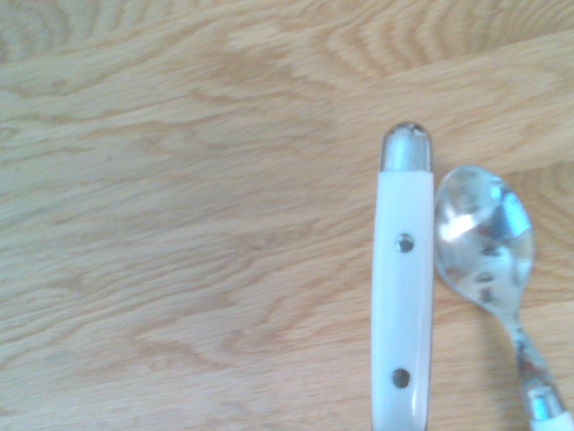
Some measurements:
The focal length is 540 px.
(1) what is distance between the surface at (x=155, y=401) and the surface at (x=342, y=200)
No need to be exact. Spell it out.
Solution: Four inches
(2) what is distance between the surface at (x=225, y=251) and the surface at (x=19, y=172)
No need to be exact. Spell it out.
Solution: Four inches
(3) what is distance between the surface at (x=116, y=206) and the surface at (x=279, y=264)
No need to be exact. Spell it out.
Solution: Three inches
